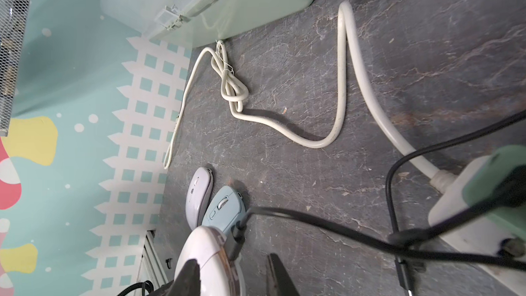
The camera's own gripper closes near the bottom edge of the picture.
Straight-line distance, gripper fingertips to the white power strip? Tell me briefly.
About 12.8cm from the white power strip.
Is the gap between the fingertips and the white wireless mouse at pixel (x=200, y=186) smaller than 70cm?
Yes
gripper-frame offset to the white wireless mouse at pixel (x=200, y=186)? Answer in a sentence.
You'd move 5.4cm to the left, 14.5cm down and 26.4cm forward.
